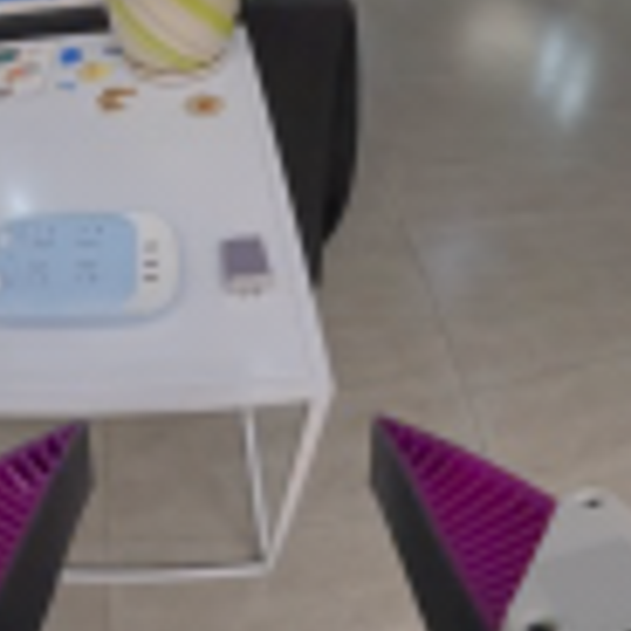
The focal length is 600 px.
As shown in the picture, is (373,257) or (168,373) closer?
(168,373)

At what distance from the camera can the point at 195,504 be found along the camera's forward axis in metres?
1.202

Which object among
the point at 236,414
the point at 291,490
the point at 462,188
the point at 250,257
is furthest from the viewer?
the point at 462,188

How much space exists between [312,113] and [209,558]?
912mm

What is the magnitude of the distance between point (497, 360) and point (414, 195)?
2.053 feet

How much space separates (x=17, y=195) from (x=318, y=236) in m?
0.873

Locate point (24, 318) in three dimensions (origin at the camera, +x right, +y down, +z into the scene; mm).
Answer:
(-245, 10, 470)

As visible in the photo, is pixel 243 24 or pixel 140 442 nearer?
pixel 243 24

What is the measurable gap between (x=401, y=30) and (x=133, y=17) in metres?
2.218

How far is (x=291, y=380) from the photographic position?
497 mm

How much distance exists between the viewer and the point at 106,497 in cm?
118.1

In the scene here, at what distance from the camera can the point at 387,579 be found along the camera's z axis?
1154 mm

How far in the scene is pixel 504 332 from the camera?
1549 mm

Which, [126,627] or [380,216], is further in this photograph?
[380,216]

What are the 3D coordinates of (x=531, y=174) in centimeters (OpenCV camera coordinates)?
(76.7, -45.8, 196.6)

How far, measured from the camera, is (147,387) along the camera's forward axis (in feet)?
1.543

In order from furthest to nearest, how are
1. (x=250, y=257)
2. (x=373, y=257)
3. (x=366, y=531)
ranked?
(x=373, y=257)
(x=366, y=531)
(x=250, y=257)

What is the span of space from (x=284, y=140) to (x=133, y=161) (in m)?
0.579

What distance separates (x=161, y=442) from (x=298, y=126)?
2.407 feet

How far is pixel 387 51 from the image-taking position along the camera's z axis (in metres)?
2.402

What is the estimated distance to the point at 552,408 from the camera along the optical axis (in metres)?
1.416

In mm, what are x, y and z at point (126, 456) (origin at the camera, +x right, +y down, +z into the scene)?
(-397, 319, 1244)

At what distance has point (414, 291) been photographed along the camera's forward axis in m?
1.617
